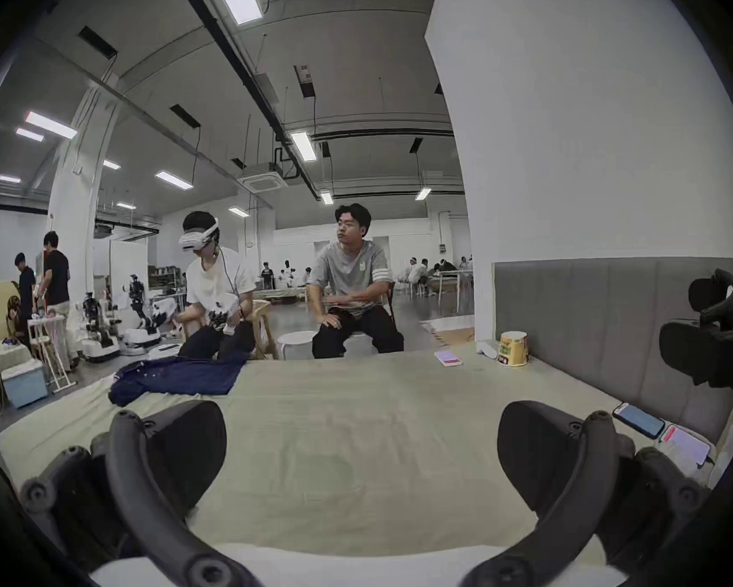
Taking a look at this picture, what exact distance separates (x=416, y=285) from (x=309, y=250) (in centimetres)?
373.2

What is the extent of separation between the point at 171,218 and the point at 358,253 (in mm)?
9963

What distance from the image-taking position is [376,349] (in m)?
1.47

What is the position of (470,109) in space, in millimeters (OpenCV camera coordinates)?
(663, -1161, 1138)

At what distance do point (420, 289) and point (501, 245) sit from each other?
5846mm

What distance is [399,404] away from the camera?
624 millimetres

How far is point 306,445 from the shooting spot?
461 mm

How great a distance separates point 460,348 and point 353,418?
2.144ft

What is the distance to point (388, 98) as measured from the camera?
4.60 meters

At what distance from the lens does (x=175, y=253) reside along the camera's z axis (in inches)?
282.42

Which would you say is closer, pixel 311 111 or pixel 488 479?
pixel 488 479

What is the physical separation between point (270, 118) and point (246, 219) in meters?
5.41

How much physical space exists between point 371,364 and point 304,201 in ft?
26.89

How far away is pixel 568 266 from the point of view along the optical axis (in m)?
0.59

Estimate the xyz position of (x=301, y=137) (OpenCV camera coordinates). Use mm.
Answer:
(-1178, -2833, 3682)

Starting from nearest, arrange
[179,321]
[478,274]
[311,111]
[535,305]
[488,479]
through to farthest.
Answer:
1. [488,479]
2. [535,305]
3. [179,321]
4. [478,274]
5. [311,111]

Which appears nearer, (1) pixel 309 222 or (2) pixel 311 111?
(2) pixel 311 111

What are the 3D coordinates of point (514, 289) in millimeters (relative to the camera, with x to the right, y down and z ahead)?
(633, -16, 906)

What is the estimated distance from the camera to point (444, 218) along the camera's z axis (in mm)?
7782

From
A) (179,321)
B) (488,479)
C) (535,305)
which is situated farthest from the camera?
(179,321)

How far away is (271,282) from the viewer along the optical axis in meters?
7.85

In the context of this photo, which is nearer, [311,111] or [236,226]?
[311,111]

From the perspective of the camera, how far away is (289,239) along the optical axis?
7.92 meters
